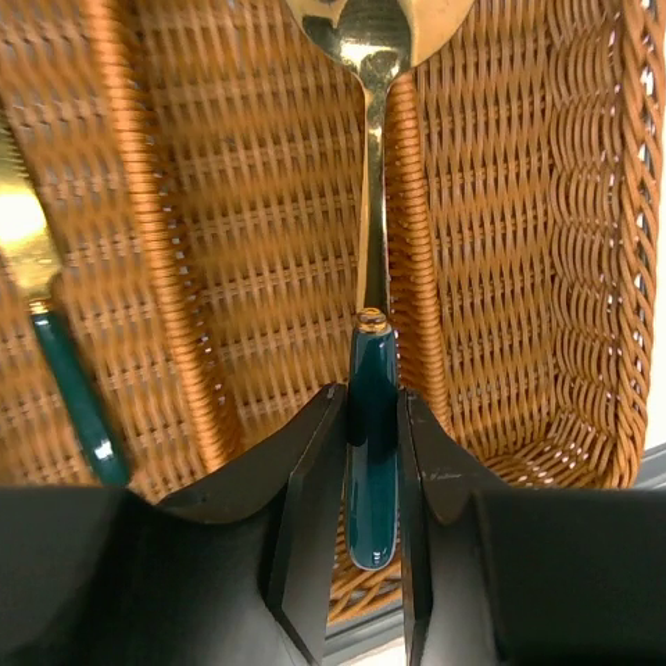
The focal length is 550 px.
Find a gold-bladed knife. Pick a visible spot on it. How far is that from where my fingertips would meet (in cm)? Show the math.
Where the fingertips would meet: pixel (367, 399), depth ≈ 14.9 cm
Gold-bladed knife: pixel (9, 207), depth ≈ 18.8 cm
Forward = object depth - fingertip depth = 18.8 - 14.9 = 3.9 cm
Right of the fingertips ≈ -12.7 cm
Down from the fingertips ≈ -6.2 cm
Straight-line distance = √(forward² + right² + down²) = √(3.9² + (-12.7)² + (-6.2)²) = 14.7 cm
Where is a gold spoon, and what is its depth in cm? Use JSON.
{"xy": [379, 38], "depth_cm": 15.2}
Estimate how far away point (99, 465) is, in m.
0.22
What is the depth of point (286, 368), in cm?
24.5
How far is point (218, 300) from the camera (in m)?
0.23
